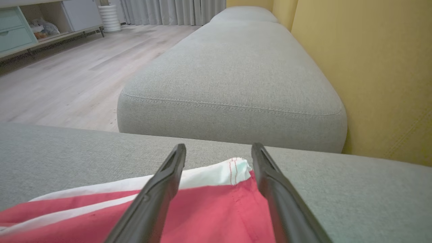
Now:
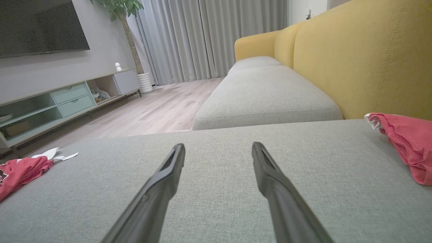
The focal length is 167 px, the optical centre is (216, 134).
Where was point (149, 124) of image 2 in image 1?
[100, 77]
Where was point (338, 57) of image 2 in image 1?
[367, 25]
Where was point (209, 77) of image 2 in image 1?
[193, 24]
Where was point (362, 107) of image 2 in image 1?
[385, 124]
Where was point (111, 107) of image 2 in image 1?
[63, 46]
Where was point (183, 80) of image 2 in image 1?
[160, 22]
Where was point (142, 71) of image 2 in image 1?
[107, 2]
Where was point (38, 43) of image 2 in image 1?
out of view
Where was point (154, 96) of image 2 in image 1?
[120, 38]
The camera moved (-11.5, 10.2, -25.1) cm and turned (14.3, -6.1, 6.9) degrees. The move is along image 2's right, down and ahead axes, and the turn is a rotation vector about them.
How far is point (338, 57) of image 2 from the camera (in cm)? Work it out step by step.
Same point in image 1: (367, 25)
Lens distortion: too large to triangulate
Depth ≈ 63.2 cm
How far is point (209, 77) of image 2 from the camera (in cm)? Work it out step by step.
Same point in image 1: (193, 24)
Lens distortion: small
Without the rotation = (193, 24) rotated by (-14.3, 6.1, -6.9) degrees = (203, 79)
Parallax in x = 203 − 209 = -6 px, too small to triangulate
Depth ≈ 373.5 cm
